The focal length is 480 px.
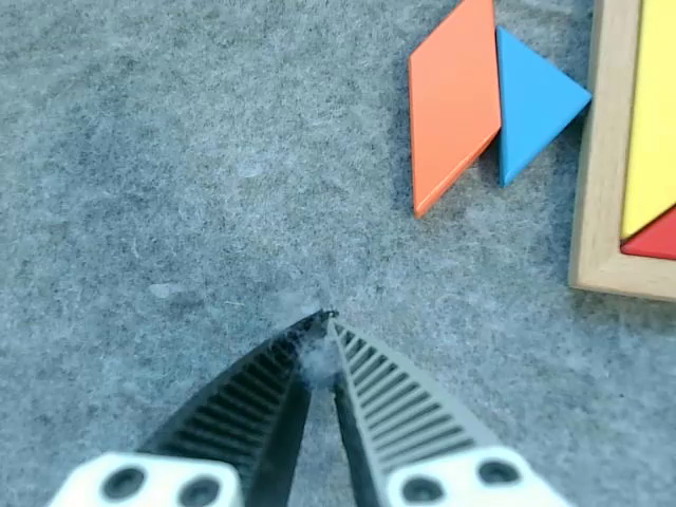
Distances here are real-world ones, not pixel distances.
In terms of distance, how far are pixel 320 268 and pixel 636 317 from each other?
0.286 ft

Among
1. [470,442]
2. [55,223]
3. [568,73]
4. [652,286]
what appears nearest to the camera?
[470,442]

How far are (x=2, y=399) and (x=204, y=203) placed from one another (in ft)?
0.298

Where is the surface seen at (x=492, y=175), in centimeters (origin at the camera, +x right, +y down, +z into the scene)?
(4.5, -2.3, 14.0)

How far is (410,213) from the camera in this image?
0.142m

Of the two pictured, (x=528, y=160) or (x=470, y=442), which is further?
(x=528, y=160)

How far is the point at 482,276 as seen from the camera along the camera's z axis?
13.6 cm

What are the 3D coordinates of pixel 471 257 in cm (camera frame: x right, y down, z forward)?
(3.8, 0.1, 13.7)

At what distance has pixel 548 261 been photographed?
133mm

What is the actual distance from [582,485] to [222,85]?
15.9 cm

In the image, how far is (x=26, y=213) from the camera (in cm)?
16.4

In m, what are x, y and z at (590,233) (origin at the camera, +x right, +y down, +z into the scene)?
(0.065, -0.005, 0.125)

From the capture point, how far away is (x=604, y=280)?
123 millimetres

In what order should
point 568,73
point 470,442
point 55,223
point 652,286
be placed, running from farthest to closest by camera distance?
point 55,223
point 568,73
point 652,286
point 470,442

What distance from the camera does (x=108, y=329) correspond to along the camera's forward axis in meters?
0.152

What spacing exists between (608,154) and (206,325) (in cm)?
12.4

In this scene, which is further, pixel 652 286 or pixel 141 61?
pixel 141 61

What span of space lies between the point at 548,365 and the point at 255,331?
0.083 metres

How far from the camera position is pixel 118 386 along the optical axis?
14.8 cm

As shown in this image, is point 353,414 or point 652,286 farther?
point 652,286

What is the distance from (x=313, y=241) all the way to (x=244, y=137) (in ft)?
0.138

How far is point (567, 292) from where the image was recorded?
131mm

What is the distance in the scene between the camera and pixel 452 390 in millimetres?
132
